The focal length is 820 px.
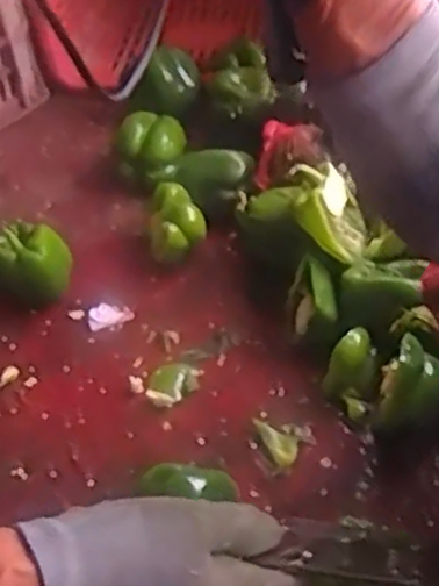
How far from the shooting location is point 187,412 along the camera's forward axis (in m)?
0.670

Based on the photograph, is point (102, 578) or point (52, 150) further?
point (52, 150)

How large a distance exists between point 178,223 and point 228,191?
0.089 m

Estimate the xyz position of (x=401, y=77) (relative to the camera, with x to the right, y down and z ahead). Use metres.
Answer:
(0.072, -0.084, 0.330)

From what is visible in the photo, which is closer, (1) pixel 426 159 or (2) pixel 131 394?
(1) pixel 426 159

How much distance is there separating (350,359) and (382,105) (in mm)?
348

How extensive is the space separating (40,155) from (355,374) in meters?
0.506

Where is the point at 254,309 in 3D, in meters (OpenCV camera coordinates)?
(0.034, 0.017, 0.773)

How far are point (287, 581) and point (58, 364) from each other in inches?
15.40

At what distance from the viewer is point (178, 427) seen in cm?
65.9

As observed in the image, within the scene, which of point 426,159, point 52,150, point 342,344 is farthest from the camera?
point 52,150

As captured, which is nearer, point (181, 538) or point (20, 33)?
point (181, 538)

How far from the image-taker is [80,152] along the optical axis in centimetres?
99.4

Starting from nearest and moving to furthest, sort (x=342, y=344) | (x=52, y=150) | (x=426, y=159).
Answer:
(x=426, y=159)
(x=342, y=344)
(x=52, y=150)

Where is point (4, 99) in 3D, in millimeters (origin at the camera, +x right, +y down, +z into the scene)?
(-248, -222, 1025)

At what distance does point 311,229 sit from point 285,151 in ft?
0.457

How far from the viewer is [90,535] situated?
1.191 ft

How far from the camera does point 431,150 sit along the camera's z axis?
0.339 m

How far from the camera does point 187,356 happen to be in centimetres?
71.7

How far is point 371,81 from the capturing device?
1.090ft

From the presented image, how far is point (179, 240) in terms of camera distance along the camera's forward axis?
789 mm

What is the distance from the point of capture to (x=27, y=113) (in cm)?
107.0

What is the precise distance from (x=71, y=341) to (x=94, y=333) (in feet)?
0.073
